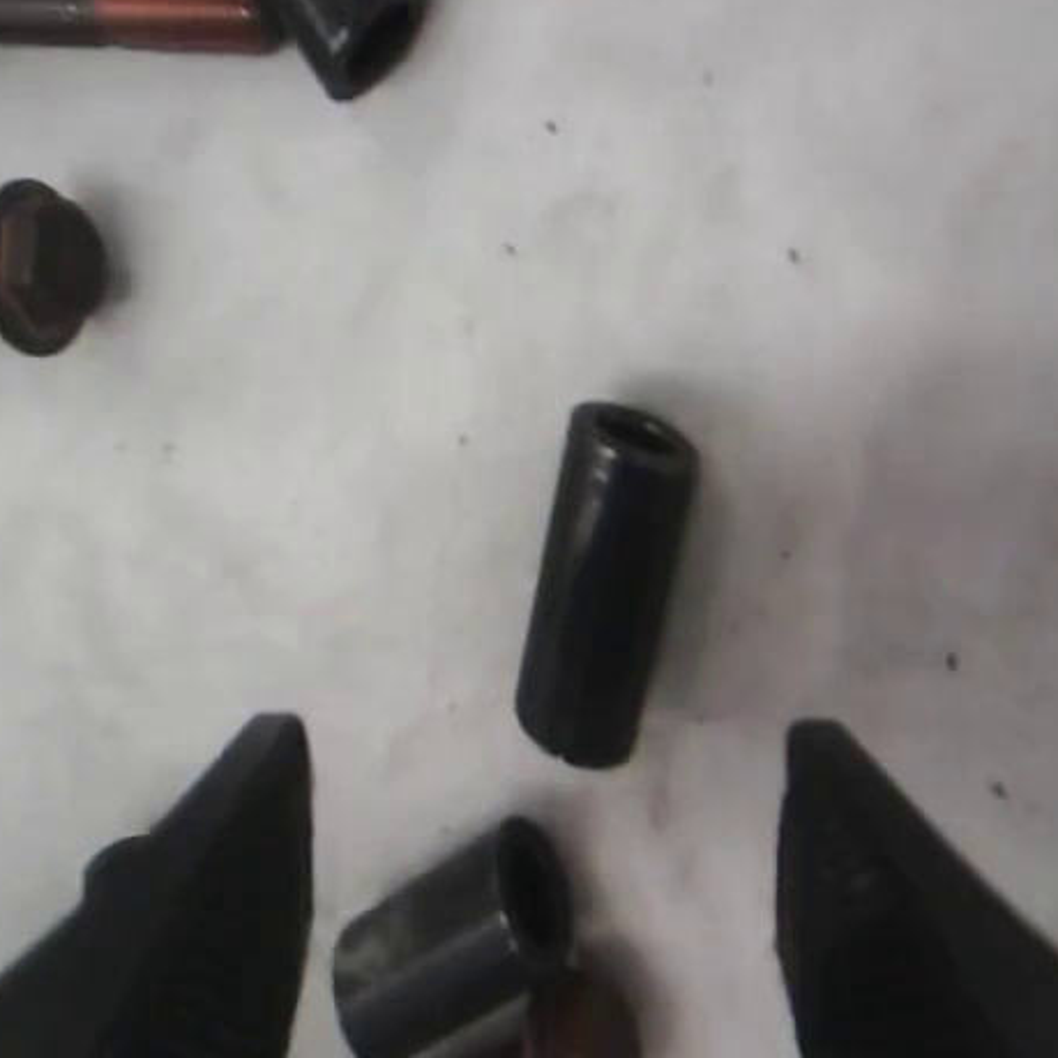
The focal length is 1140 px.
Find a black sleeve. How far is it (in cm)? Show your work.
Position in the image: (607, 582)
Edge pixels: (571, 763), (641, 410)
Span in pixels = sqrt((641 - 571)^2 + (763 - 410)^2) = 360 px
Actual span ≈ 4.4 cm
Depth = focal length * actual span / span in pixels = 1140 * 4.4 / 360 = 13.9 cm
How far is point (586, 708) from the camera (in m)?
0.139
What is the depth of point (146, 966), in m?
0.074
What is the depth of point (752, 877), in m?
0.156
